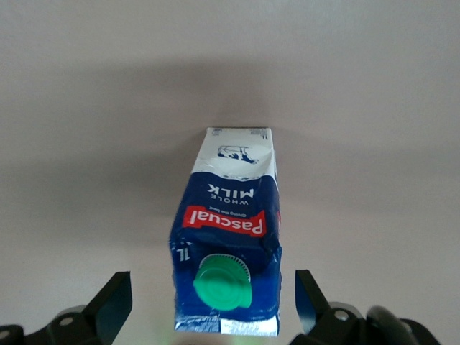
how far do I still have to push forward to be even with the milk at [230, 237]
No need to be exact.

1 cm

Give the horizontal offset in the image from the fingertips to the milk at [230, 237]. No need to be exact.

right: 1 cm

